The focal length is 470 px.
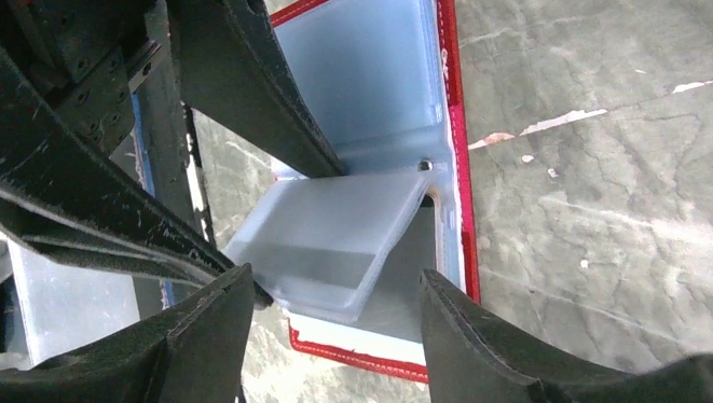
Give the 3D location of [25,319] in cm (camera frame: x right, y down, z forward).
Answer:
(-47.1, 16.8, 64.7)

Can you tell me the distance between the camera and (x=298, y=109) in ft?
0.552

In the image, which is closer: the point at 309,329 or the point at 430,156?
the point at 430,156

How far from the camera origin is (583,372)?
66 millimetres

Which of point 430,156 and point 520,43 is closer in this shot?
point 520,43

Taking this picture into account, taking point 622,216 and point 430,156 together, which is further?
point 430,156

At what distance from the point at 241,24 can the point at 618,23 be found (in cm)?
10.8

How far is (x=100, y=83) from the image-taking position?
0.142m

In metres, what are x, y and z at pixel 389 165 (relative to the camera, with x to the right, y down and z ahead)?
(0.013, -0.014, 0.180)

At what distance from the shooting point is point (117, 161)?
0.349 m

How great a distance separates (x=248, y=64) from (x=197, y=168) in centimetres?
14.6

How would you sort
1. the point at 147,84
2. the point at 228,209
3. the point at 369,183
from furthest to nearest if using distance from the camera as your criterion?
1. the point at 147,84
2. the point at 228,209
3. the point at 369,183

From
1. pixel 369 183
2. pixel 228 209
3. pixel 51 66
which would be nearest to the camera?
pixel 51 66

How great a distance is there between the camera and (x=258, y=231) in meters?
0.189

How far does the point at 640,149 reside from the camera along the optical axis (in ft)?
0.418

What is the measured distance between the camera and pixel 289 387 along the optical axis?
9.58 inches

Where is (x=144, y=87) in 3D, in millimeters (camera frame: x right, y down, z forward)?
(-145, -77, 319)

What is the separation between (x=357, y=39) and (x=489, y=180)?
76mm

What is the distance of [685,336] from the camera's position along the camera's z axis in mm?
123

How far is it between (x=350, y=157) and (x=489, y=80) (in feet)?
0.207

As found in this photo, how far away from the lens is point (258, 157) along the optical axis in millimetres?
243

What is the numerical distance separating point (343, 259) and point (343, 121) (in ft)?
0.226

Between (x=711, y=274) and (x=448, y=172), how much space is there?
8.0 centimetres
